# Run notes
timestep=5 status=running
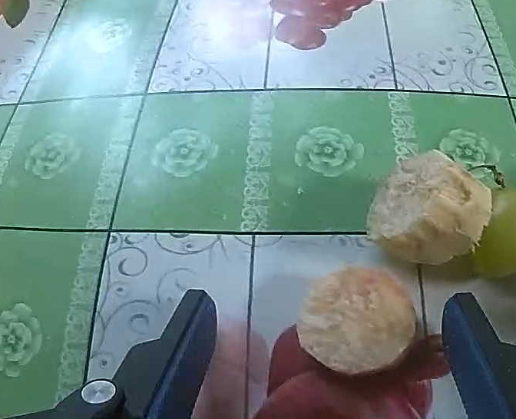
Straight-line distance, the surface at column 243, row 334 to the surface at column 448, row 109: 10.9 cm.
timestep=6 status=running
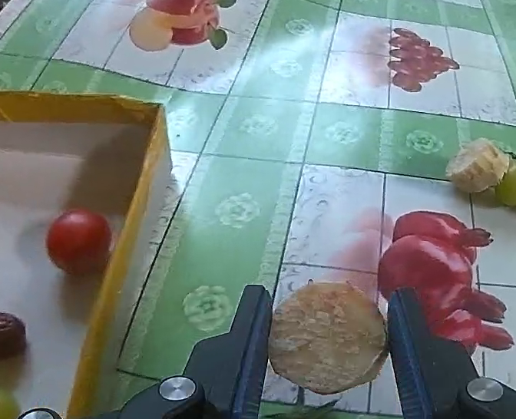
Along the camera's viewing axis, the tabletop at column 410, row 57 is 33.7 cm out.
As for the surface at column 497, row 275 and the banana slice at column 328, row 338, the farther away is the surface at column 497, row 275.
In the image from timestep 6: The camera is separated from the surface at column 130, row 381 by 18.9 cm.
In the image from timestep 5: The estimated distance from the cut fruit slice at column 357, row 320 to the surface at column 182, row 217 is 6.4 cm.
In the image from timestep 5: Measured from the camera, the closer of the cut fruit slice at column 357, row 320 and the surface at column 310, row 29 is the cut fruit slice at column 357, row 320.
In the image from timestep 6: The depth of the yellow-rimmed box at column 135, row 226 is 19.9 cm.
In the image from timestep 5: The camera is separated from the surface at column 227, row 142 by 16.3 cm.
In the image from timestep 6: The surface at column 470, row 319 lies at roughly 19.8 cm from the camera.
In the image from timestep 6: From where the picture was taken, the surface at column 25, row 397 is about 18.0 cm away.
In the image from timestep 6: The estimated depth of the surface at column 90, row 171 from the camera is 26.4 cm.
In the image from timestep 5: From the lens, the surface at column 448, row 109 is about 16.3 cm away.
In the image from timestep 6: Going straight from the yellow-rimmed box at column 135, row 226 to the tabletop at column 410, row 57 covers 25.1 cm.
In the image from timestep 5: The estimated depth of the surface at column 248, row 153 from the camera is 15.9 cm.
